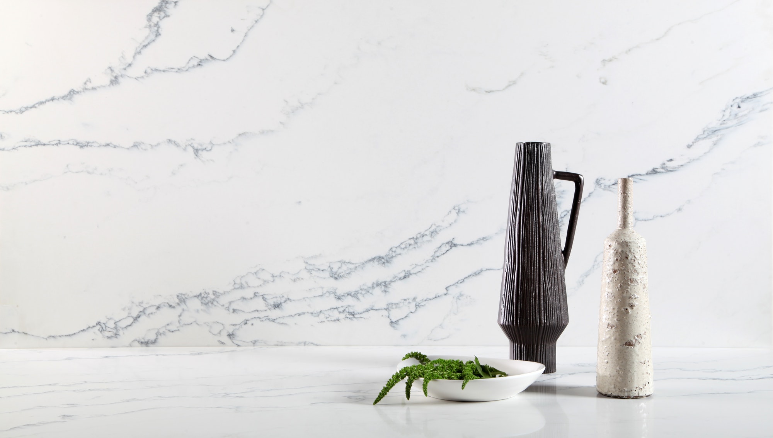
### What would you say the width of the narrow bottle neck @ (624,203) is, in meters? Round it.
Approx. 0.02 meters.

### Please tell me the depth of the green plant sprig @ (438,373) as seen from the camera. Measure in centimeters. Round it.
Approx. 110 centimeters.

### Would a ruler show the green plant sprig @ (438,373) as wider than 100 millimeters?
No.

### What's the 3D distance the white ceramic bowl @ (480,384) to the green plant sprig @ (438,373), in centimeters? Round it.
Approx. 6 centimeters.

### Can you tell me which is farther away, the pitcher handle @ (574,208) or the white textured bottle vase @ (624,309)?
The pitcher handle.

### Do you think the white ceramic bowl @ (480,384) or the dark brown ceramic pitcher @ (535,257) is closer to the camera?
The white ceramic bowl.

